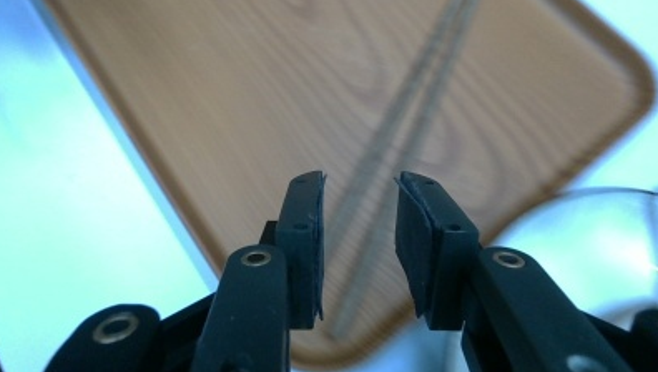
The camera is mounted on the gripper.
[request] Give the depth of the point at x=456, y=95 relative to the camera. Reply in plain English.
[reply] Looks like 20.5 cm.
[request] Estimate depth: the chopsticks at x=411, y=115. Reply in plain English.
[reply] That's 19.9 cm.
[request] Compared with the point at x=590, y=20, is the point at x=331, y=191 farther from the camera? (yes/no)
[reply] no
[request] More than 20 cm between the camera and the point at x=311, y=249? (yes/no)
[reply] no
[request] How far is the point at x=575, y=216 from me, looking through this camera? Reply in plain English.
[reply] Roughly 16.2 cm from the viewpoint.
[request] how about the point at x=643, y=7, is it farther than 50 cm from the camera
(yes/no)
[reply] no
